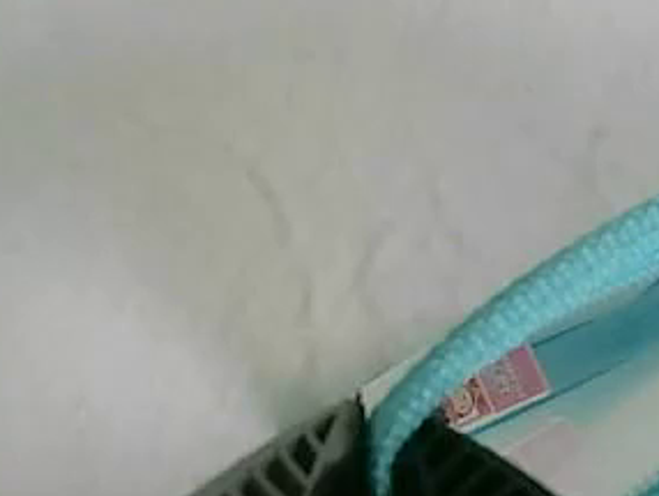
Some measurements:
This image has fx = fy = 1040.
Question: Give me the range from the camera to the surface at (355, 331). Report lengths in m.
Answer: 0.317 metres

Question: Is the surface at (206, 284) less than 0.2 metres away from where the picture was taken? Return a boolean.
Answer: False

Question: Can you tell how far the surface at (579, 12) is from the camera? Report lengths in m.
Answer: 0.341 metres

